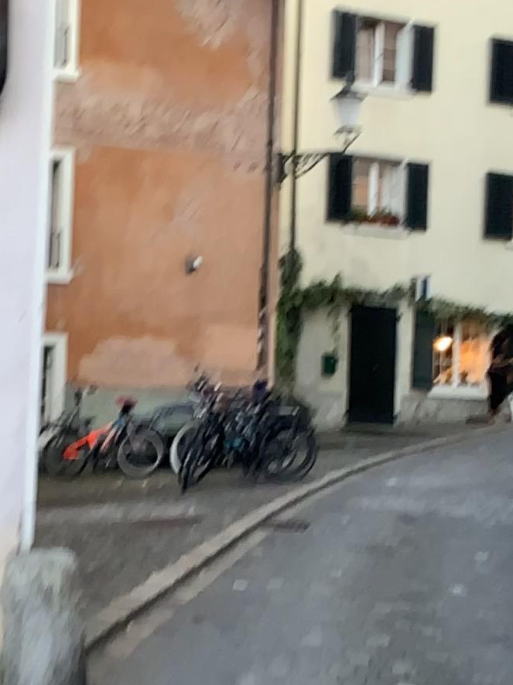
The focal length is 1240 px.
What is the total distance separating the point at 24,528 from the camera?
4.29 metres

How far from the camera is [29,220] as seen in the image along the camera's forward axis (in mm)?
4307

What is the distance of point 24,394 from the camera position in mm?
4270

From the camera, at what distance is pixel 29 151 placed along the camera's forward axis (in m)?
4.32
